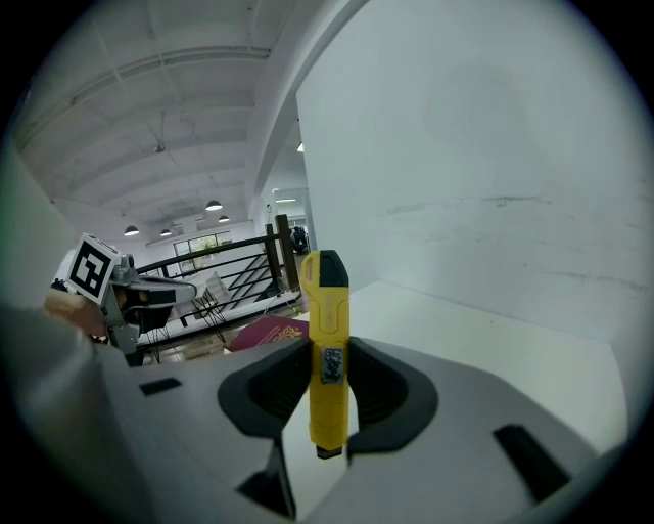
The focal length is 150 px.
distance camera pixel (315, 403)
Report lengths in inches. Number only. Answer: 3.7
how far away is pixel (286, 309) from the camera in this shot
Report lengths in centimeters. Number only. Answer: 211.8
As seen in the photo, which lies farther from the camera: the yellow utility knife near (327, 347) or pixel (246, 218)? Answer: pixel (246, 218)
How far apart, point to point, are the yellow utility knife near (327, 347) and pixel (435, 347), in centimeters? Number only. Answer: 30.1
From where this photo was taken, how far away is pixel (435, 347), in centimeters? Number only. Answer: 26.5
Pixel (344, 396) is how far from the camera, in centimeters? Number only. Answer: 9.5
